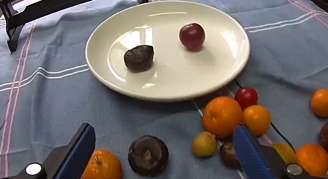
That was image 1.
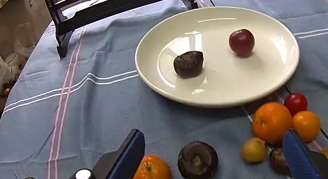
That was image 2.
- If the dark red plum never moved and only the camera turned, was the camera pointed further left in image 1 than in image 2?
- No
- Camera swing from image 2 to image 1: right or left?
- Right
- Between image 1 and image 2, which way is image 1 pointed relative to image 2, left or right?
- Right
